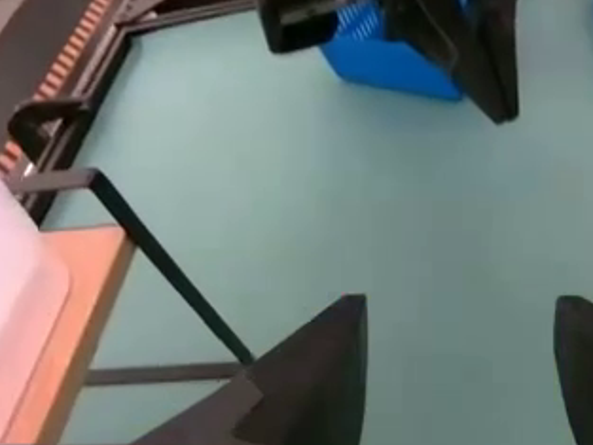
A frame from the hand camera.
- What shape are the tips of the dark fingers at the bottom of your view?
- Tapered and wedge-like
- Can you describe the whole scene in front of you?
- A pale blue-green surface fills most of the view, with dark gripper parts reaching in from the top and bottom. On the left, a light-brown board with a whitish object on it sits beside a thin dark metal frame. A bright blue plastic item with slots is at the top, and a strip with orange marks runs along the upper-left edge.
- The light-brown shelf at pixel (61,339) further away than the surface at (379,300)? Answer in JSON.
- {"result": false}
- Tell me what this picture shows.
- It shows a close view of a pale blue-green surface with dark gripper fingers over it, a blue slotted plastic item at the top and a light-brown board with a dark metal frame on the left.
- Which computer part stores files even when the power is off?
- The hard drive or SSD
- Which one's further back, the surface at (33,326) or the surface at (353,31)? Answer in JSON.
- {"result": "surface at (353,31)"}
